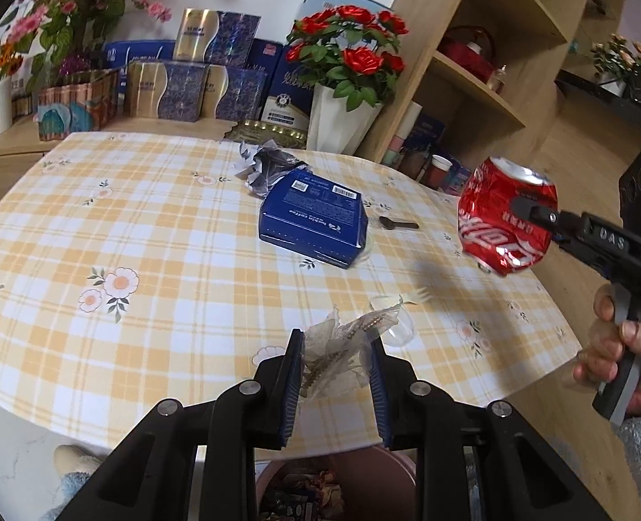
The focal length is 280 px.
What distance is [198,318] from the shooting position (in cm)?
23.0

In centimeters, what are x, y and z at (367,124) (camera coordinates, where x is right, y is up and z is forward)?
(11.1, 33.1, 61.1)

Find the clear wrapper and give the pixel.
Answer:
[344, 347]

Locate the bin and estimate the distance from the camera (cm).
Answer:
(335, 500), 39.5 cm

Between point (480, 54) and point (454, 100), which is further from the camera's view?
point (454, 100)

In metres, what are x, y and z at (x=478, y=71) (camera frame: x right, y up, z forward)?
(0.499, 0.615, 0.629)

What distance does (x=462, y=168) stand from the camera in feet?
2.651

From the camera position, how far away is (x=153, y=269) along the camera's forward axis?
0.812ft

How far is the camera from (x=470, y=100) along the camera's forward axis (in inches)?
31.81

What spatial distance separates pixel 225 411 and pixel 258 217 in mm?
325

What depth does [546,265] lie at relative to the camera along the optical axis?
0.628 m

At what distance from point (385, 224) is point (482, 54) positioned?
834 millimetres

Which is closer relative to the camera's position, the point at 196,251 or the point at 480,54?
the point at 196,251

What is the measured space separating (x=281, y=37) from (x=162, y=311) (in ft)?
2.756

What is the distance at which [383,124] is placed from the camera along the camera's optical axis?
2.022 feet

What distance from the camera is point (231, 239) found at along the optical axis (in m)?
0.318

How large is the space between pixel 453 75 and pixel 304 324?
734mm

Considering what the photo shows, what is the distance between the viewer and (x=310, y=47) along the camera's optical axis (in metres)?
0.447

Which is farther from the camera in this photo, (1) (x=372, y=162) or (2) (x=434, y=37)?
(1) (x=372, y=162)
